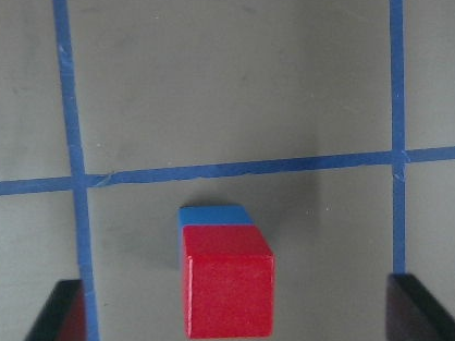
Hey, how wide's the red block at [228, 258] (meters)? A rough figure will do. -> 0.05
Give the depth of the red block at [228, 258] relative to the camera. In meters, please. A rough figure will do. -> 0.27
